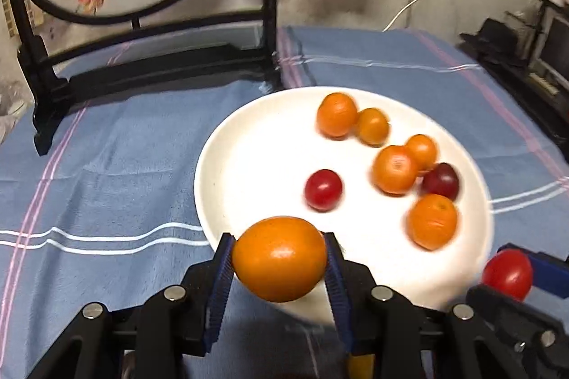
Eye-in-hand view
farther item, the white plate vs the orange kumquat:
The white plate
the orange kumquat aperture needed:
3.4 cm
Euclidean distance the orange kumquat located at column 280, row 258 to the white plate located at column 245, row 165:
16.3 cm
